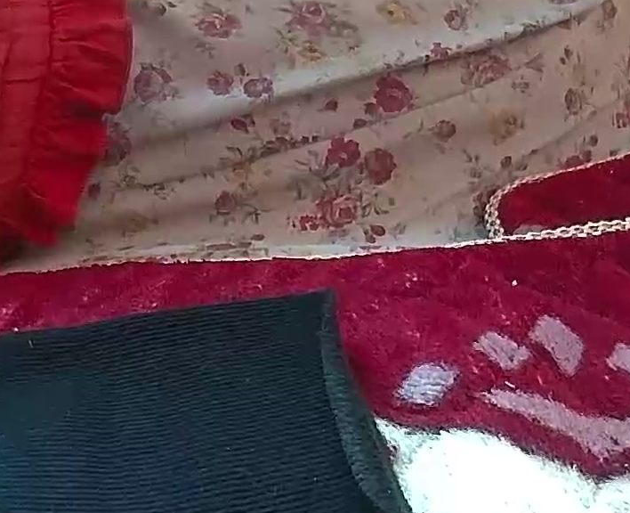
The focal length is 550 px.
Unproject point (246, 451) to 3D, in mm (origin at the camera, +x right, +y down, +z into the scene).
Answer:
(-16, 46, 125)

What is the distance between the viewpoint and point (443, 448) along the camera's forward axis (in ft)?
0.469

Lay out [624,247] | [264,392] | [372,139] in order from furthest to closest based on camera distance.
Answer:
[372,139] > [624,247] > [264,392]

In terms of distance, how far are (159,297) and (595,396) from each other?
16.8 centimetres

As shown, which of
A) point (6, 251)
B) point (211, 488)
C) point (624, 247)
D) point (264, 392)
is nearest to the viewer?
point (211, 488)

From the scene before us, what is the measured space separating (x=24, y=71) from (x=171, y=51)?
0.340 ft

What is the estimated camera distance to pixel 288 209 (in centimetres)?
36.2

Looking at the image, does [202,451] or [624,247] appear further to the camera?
[624,247]

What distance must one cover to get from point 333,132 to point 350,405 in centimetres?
25.0

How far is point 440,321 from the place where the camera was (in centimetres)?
19.7

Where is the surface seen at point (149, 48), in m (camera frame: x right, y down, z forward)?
(-0.100, -0.144, 0.340)

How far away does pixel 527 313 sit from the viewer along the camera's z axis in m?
0.204

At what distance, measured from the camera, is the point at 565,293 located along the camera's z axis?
0.220 meters

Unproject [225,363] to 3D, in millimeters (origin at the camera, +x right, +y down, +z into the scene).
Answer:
(-25, 30, 150)

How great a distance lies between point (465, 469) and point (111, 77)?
0.273 metres

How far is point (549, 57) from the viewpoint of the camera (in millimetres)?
365

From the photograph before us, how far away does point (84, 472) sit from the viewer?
0.383ft

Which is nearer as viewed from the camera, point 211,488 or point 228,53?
point 211,488

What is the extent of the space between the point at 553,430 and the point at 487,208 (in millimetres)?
226

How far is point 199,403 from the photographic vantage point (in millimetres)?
138

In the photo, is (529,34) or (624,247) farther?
(529,34)

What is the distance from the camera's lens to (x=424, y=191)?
365 millimetres

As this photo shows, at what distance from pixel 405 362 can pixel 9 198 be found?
247 millimetres
